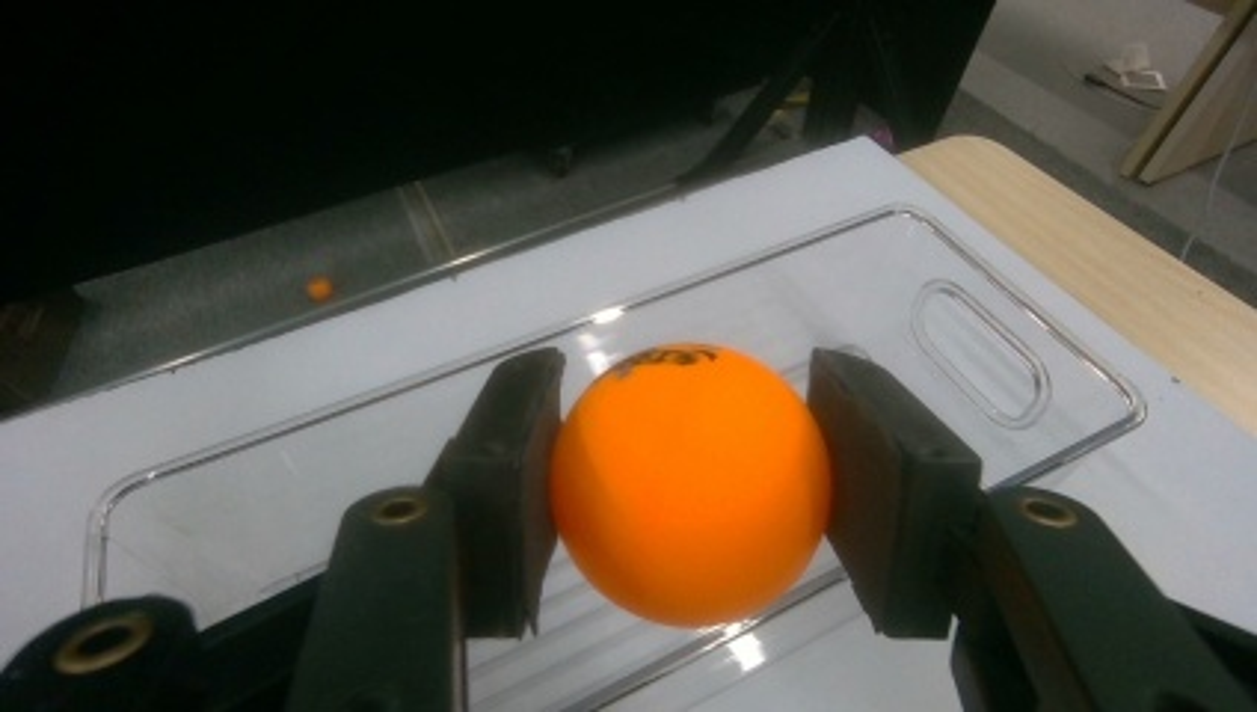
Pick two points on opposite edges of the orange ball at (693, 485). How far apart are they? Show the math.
Real size ≈ 3.5 cm
Edges: (552, 485), (828, 485)
Size in the image = 828 - 552 = 276 px
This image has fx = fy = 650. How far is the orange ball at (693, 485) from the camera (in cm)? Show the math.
Distance = focal length × real size / size in the image = 650 × 3.5 / 276 = 8.2 cm
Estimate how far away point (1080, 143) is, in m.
1.498
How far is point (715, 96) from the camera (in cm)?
138.1
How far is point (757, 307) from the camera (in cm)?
25.3
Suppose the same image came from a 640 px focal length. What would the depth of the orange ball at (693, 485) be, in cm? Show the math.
Distance = focal length × real size / size in the image = 640 × 3.5 / 276 = 8.1 cm
